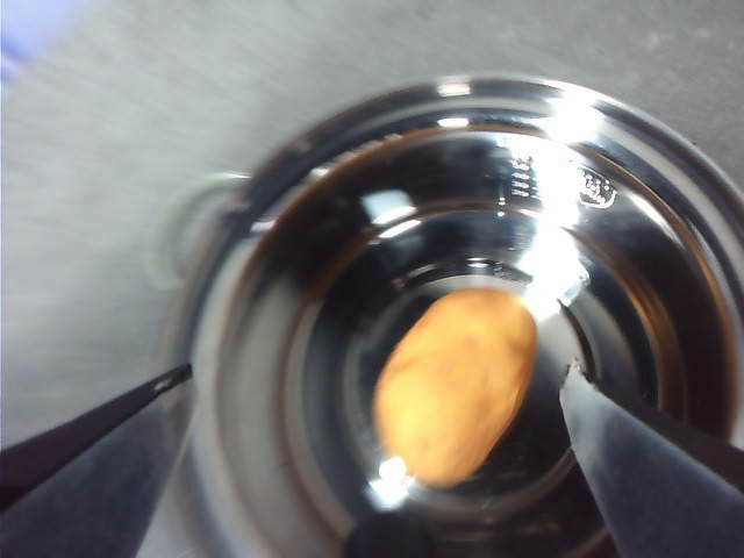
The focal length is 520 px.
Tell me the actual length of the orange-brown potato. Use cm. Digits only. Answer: 8.8
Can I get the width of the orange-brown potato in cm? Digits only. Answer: 5.8
